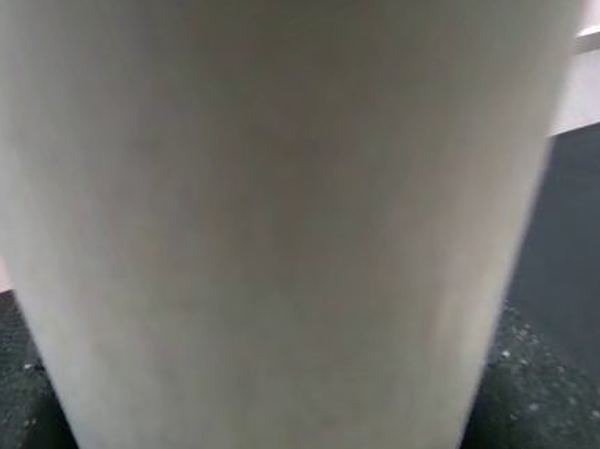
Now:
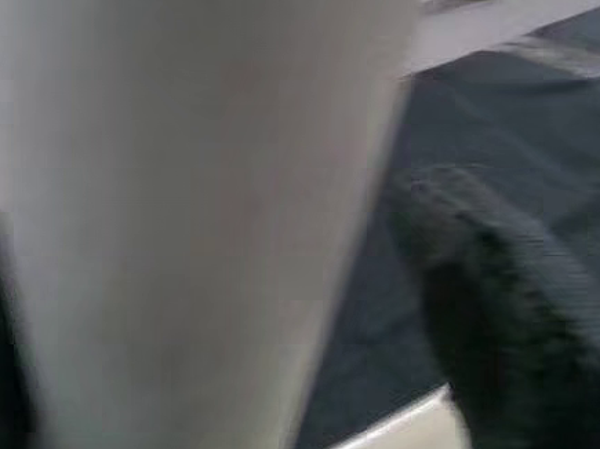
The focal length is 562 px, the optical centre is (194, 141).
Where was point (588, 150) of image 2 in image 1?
out of view
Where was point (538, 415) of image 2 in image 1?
out of view
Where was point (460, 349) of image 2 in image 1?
on the gripper
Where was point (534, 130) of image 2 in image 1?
out of view
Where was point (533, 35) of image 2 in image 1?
out of view
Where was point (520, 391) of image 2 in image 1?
out of view
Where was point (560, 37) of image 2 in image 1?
out of view
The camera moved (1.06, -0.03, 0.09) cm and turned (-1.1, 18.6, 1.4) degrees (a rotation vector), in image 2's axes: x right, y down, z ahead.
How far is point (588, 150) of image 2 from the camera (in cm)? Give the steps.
In image 1: out of view, so can't triangulate
Depth: about 36.3 cm
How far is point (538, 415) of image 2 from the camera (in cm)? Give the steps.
In image 1: out of view, so can't triangulate
Depth: about 6.2 cm
